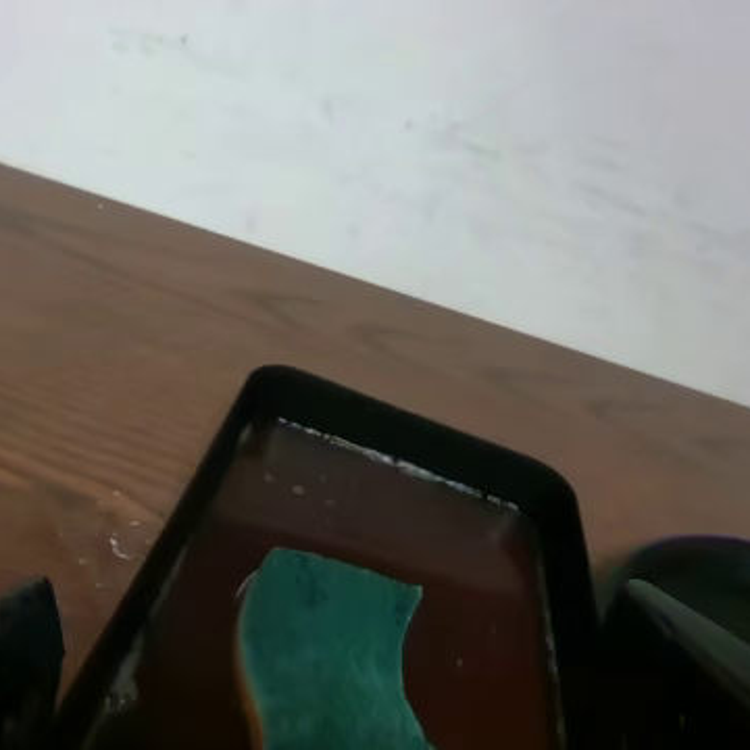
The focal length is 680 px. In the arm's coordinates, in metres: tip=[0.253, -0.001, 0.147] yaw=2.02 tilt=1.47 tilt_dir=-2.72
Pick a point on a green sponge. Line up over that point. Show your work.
Green sponge: at (330, 657)
Where the gripper would land: below the picture
Error right in the picture ≈ 0.043 m
Error up in the picture ≈ 0.091 m
Picture right, in the arm's axes = (cos(yaw), sin(yaw)) = (cos(2.02), sin(2.02)) = (-0.434, 0.901)
Picture up, in the arm's axes = (-sin(yaw), cos(yaw)) = (-0.901, -0.434)
Move = error right × picture right + error up × picture up = 0.043 × (-0.434, 0.901) + 0.091 × (-0.901, -0.434) = (-0.101, -0.001) m
New position = tip + move = (0.253, -0.001) + (-0.101, -0.001) = (0.152, -0.002) m
Length of the move = √((-0.101)² + (-0.001)²) = 0.101 m
Already lined up (within 0.02 m)? 0.101 ≥ 0.02, so no
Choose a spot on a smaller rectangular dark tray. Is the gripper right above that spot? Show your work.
Smaller rectangular dark tray: at (394, 451)
Where the gripper would land: below the picture
Error right in the picture ≈ 0.082 m
Error up in the picture ≈ 0.236 m
Picture right, in the arm's axes = (cos(yaw), sin(yaw)) = (cos(2.02), sin(2.02)) = (-0.434, 0.901)
Picture up, in the arm's axes = (-sin(yaw), cos(yaw)) = (-0.901, -0.434)
Move = error right × picture right + error up × picture up = 0.082 × (-0.434, 0.901) + 0.236 × (-0.901, -0.434) = (-0.248, -0.029) m
New position = tip + move = (0.253, -0.001) + (-0.248, -0.029) = (0.005, -0.030) m
Length of the move = √((-0.248)² + (-0.029)²) = 0.250 m
Lined up (within 0.02 m)? 0.250 ≥ 0.02, so no
